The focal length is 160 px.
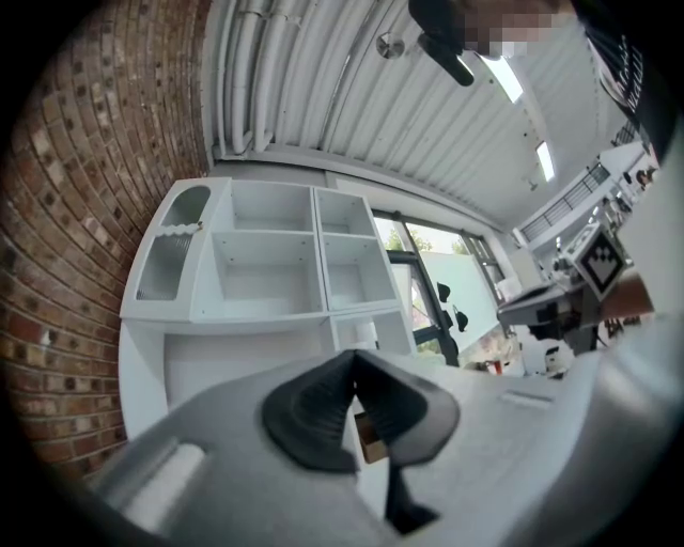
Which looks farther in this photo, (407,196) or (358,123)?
(407,196)

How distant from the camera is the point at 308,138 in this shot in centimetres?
122.1

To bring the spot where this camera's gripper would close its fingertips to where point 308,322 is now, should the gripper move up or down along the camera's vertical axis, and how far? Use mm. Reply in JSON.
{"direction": "down", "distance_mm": 114}

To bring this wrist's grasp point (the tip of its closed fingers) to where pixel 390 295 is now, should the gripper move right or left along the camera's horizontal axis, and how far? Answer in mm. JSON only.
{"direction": "right", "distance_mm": 158}

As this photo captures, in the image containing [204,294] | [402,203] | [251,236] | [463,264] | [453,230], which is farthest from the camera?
[453,230]

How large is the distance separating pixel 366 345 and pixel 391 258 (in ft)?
3.750

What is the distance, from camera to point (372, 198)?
1.660 meters

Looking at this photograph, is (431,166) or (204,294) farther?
(431,166)

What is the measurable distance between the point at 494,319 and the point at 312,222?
2.727 metres

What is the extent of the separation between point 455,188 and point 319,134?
2006mm

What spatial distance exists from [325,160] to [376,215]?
0.834m

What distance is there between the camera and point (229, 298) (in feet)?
1.925

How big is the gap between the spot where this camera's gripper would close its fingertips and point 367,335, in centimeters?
72.6

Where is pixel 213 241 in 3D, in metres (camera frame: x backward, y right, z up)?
(-0.472, -0.487, 0.104)

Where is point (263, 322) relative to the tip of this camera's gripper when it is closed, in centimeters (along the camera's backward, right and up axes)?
(-30.1, -24.9, -9.2)

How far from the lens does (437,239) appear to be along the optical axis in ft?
6.881

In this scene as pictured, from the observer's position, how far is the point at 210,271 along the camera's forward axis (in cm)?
45.2

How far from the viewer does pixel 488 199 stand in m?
2.177

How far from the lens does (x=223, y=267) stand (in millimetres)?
578

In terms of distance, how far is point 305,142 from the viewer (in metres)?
1.248

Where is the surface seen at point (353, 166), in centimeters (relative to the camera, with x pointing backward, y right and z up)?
(-140.3, 4.0, 102.1)

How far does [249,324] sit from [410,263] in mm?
1548

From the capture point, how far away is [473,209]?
2318 millimetres

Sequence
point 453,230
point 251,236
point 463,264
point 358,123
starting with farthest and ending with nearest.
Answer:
point 453,230 > point 463,264 > point 358,123 > point 251,236

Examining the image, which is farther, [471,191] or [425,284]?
[471,191]

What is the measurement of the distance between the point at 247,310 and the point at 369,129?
1.745m

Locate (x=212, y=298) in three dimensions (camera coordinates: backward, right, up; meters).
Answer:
(-0.458, -0.478, -0.097)
